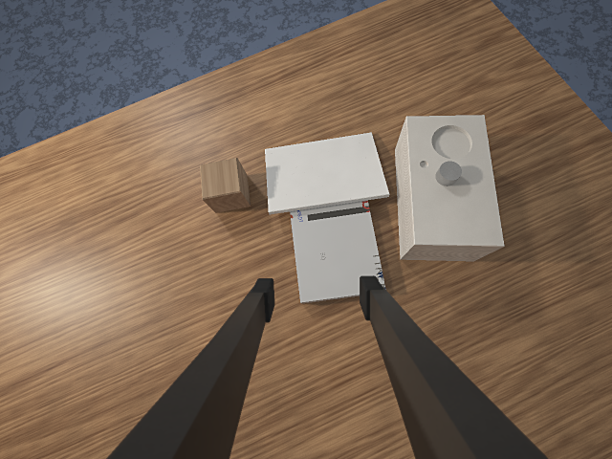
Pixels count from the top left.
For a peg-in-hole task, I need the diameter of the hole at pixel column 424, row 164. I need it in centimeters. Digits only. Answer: 0.7
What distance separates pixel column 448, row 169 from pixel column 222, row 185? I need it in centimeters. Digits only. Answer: 20.4
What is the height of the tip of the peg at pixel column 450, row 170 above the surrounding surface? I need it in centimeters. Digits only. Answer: 1.1
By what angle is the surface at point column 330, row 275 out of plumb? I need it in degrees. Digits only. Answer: 90
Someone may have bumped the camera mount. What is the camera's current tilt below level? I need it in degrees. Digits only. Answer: 72
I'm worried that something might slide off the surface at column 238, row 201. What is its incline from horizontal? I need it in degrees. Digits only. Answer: 90
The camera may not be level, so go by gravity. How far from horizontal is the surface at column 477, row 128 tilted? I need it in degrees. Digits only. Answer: 0
